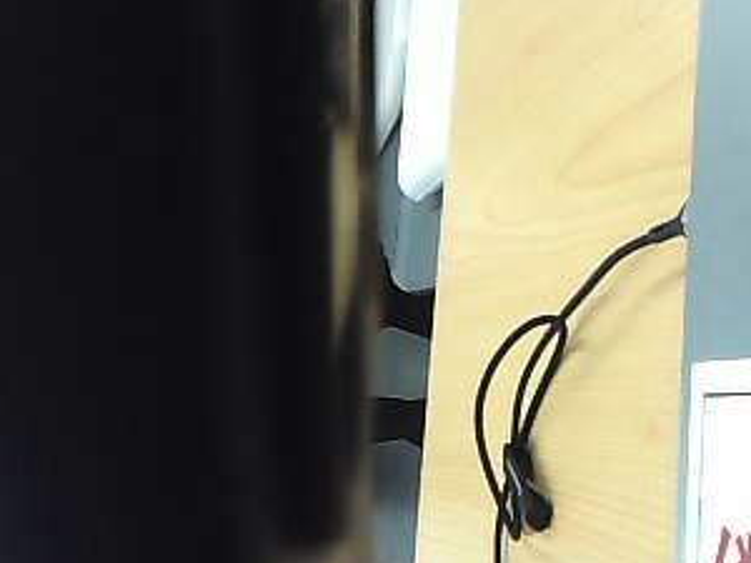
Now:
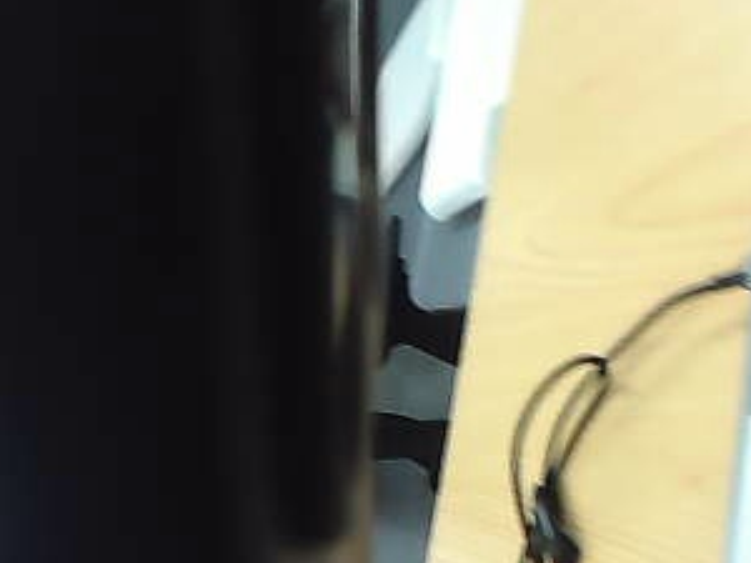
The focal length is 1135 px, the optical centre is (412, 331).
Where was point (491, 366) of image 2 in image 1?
[457, 338]
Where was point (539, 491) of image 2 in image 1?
[510, 452]
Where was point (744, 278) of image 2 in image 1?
[678, 226]
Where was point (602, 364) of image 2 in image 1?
[557, 323]
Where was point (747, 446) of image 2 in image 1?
[692, 392]
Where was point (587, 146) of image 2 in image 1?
[530, 111]
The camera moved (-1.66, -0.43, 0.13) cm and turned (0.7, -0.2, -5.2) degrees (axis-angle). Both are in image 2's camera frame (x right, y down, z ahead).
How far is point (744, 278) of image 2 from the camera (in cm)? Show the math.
Match in image 1: (678, 226)
Lens distortion: small
Without the rotation = (678, 226) rotated by (-0.7, 0.2, 5.2) degrees = (690, 265)
Shift in x = 690 - 744 = -54 px
Pixels from centre = 690 - 412 = 278 px
Depth = (focal length * move right - pixels from centre * move ahead) / shift = (1135 * (-1.66) - 278 * 0.13) / (-54) = (-1884.1 - 36.14) / (-54) = -1920.24 / (-54) = 35.6 cm
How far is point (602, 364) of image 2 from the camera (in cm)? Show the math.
Match in image 1: (557, 323)
Lens distortion: small
Without the rotation = (557, 323) rotated by (-0.7, 0.2, 5.2) degrees = (561, 350)
Shift in x = 561 - 602 = -41 px
Pixels from centre = 561 - 412 = 149 px
Depth = (focal length * move right - pixels from centre * move ahead) / shift = (1135 * (-1.66) - 149 * 0.13) / (-41) = (-1884.1 - 19.37) / (-41) = -1903.47 / (-41) = 46.4 cm
